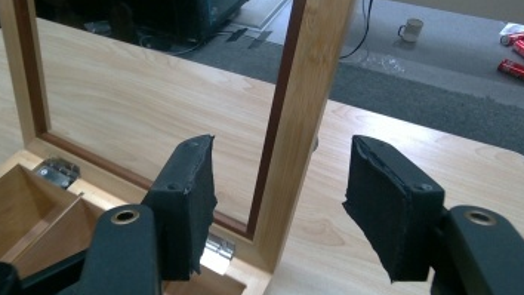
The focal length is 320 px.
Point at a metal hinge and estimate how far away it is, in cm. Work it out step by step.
Location: (56, 169)
Edge pixels: (51, 182), (63, 160)
Span in pixels = sqrt((63 - 51)^2 + (182 - 160)^2) = 25 px
Real span ≈ 1.9 cm
Depth = focal length * real span / span in pixels = 320 * 1.9 / 25 = 24.3 cm
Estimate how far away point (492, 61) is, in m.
1.631
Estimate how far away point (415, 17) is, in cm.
194.2
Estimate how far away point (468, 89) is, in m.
1.474
